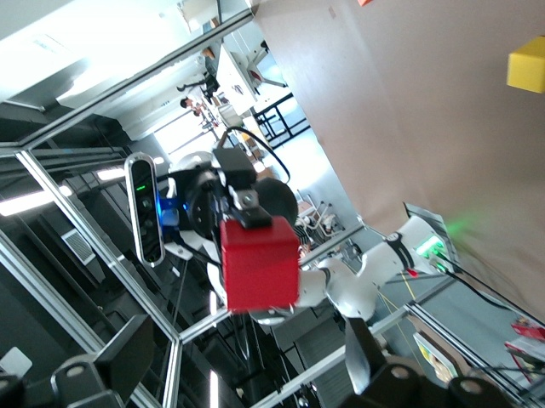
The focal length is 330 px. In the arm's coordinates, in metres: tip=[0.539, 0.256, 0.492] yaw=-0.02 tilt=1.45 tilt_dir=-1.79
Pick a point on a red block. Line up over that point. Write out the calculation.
Red block: pixel (260, 257)
Going straight down, the gripper lands: right of the picture
Error right in the picture: about -0.026 m
Error up in the picture: about -0.049 m
Picture right, in the arm's axes = (cos(yaw), sin(yaw)) = (cos(-0.02), sin(-0.02)) = (1.000, -0.020)
Picture up, in the arm's axes = (-sin(yaw), cos(yaw)) = (0.020, 1.000)
Move = error right * picture right + error up * picture up = -0.026 * (1.000, -0.020) + (-0.049) * (0.020, 1.000) = (-0.027, -0.048) m
Goal = tip + move = (0.539, 0.256) + (-0.027, -0.048) = (0.512, 0.208) m
Distance to move = sqrt((-0.027)^2 + (-0.048)^2) = 0.055 m
Already lined up (within 0.02 m)? 0.055 >= 0.02, so no
